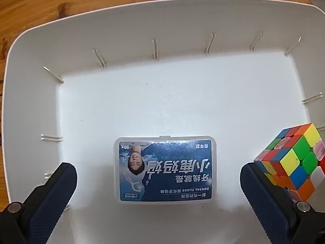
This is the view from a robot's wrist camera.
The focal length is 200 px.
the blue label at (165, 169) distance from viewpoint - 15.7 centimeters
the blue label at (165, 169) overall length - 8.2 centimeters
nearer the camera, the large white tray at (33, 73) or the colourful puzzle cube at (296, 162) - The colourful puzzle cube
